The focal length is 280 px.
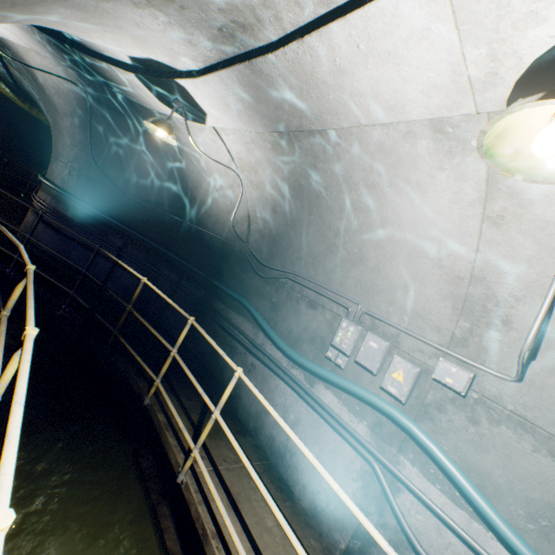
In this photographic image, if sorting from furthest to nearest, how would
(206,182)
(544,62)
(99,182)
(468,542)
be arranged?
(99,182), (206,182), (468,542), (544,62)

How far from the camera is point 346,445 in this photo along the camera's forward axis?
10.8 ft

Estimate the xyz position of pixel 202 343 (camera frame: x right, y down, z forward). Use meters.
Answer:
(-1.46, 1.29, 5.39)

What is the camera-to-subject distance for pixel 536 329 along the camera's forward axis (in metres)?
2.06

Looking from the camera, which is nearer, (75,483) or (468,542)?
(468,542)

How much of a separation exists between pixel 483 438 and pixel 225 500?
2.57 m

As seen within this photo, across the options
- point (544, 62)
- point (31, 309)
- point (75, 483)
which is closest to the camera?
point (544, 62)

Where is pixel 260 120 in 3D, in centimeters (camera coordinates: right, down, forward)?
(-19, -177, 311)

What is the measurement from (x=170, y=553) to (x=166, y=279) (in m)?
4.53

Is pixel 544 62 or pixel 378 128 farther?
pixel 378 128

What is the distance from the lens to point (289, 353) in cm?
410

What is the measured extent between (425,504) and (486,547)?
1.56 feet

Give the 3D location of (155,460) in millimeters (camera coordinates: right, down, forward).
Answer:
(-1604, 2415, 3654)

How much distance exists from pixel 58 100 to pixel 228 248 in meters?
5.00

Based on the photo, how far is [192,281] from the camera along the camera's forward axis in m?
5.87

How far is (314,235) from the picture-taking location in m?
4.07

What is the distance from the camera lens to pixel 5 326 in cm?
249

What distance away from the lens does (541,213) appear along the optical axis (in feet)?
6.37

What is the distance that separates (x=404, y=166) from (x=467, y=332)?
1.67m

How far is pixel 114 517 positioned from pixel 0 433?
174 cm

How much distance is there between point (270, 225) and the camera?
15.4ft

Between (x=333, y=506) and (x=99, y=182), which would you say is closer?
(x=333, y=506)

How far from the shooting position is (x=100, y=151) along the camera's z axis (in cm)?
624
